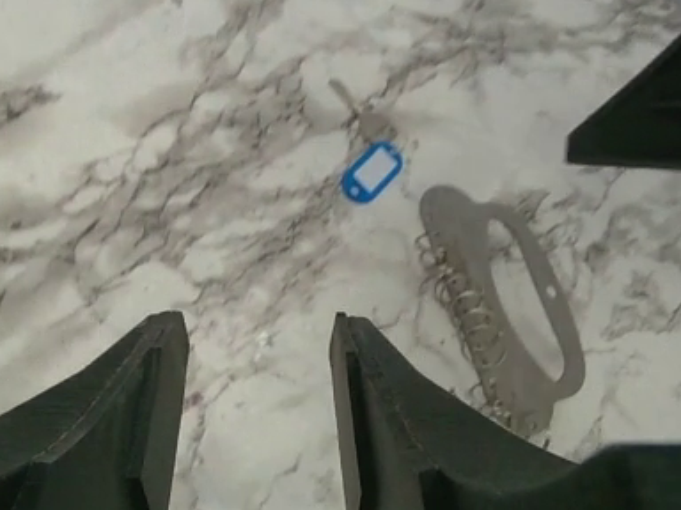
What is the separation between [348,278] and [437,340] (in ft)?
0.192

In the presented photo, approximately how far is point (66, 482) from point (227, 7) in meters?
0.391

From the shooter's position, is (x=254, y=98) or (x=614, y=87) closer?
(x=254, y=98)

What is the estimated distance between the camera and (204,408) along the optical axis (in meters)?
0.310

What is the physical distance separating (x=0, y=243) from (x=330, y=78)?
22.0 cm

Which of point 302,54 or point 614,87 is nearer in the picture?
point 302,54

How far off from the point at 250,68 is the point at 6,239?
17.6cm

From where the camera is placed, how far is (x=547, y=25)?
54.9cm

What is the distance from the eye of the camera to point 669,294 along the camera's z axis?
0.473 m

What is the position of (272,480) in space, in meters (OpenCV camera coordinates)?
(-0.031, 0.101, 0.310)

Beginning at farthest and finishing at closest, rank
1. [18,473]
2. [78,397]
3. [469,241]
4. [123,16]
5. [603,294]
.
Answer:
[603,294] > [469,241] > [123,16] > [78,397] > [18,473]

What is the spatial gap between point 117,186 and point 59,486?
0.935 feet

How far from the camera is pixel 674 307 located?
470 mm

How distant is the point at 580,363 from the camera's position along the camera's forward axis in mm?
415

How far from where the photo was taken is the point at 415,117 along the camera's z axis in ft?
1.458

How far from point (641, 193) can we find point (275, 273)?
0.294 metres

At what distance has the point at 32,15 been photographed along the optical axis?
35.9 centimetres

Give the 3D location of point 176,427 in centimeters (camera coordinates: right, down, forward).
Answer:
(-3.4, 3.6, 14.1)

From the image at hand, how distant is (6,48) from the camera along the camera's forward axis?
0.343 meters

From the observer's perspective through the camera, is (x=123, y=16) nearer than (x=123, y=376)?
No

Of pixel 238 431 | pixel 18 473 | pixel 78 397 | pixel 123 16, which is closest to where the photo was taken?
pixel 18 473

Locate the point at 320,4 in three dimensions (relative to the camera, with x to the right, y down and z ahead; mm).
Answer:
(-14, -165, 453)

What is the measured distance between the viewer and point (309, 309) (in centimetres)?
35.4
